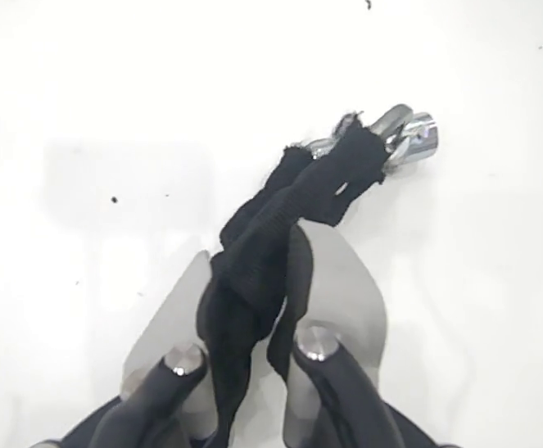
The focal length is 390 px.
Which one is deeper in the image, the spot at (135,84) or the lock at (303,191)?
The spot at (135,84)

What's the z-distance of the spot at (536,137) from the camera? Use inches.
7 inches

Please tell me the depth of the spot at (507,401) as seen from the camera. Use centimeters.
17 centimeters

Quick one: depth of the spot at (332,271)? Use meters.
0.10 meters

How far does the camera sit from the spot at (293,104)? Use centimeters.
17 centimeters

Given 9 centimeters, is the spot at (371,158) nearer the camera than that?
No

